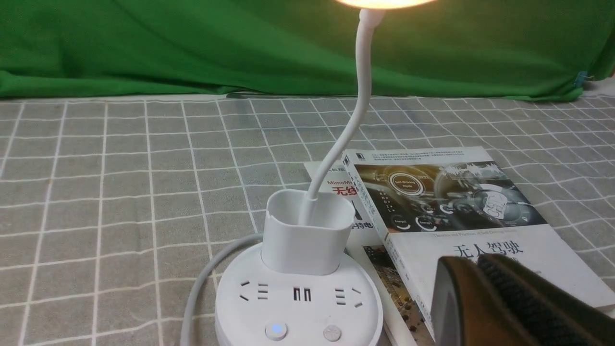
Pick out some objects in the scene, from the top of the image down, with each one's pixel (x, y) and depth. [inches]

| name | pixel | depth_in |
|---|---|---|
| green cloth | [517, 49] | 28.7 |
| white paperback book | [424, 206] | 17.5 |
| white desk lamp | [298, 286] | 13.8 |
| magazine | [404, 325] | 14.4 |

